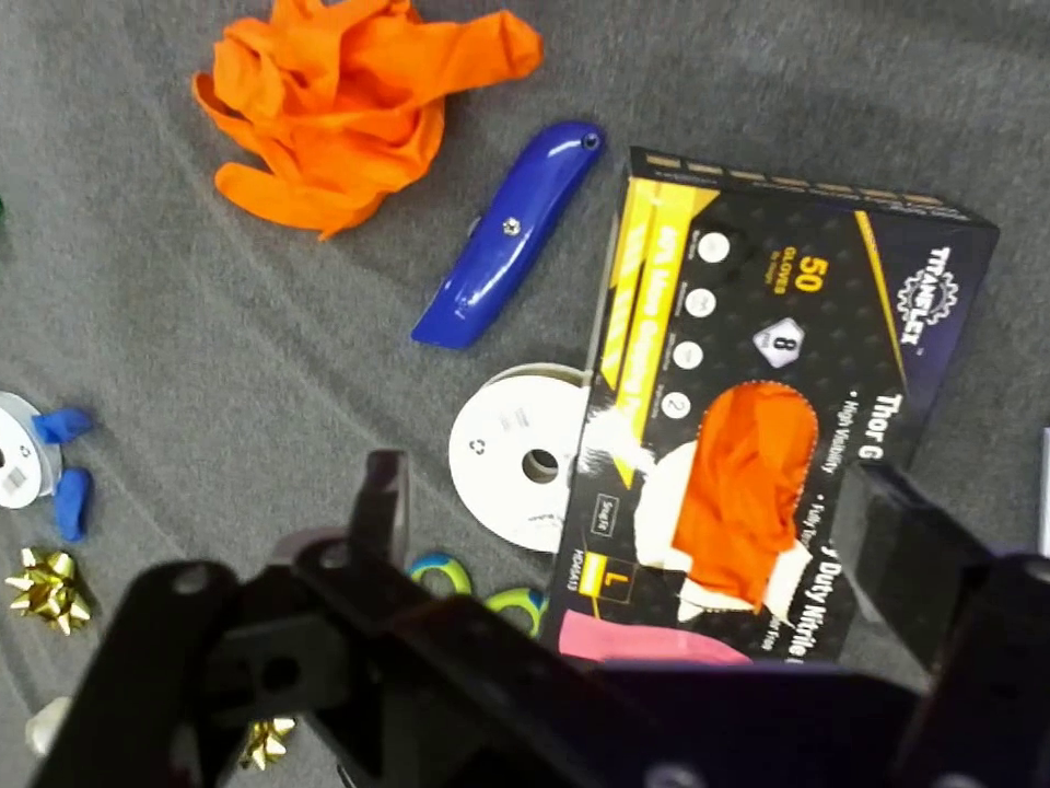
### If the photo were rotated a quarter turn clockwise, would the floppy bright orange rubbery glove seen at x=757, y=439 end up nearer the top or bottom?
bottom

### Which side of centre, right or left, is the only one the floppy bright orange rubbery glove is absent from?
left

